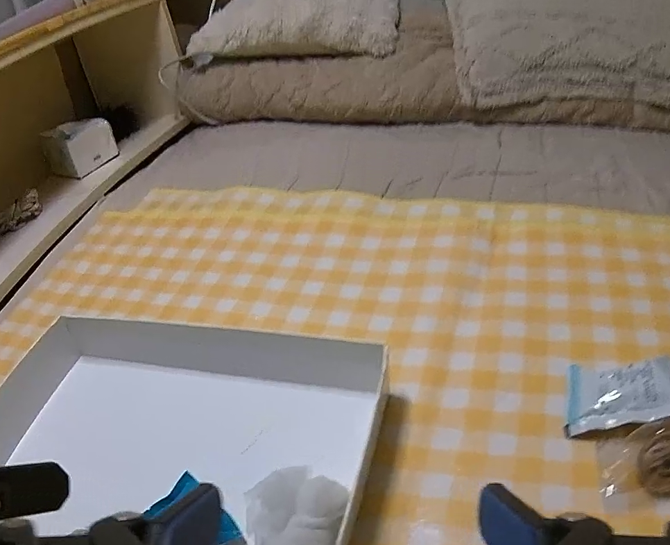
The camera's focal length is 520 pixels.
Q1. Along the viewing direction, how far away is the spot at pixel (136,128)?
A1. Approximately 38.5 inches

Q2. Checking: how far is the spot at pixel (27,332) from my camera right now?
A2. Approximately 20.1 inches

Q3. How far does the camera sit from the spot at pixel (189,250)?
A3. Approximately 23.3 inches

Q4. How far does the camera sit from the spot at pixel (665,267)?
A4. Approximately 17.0 inches

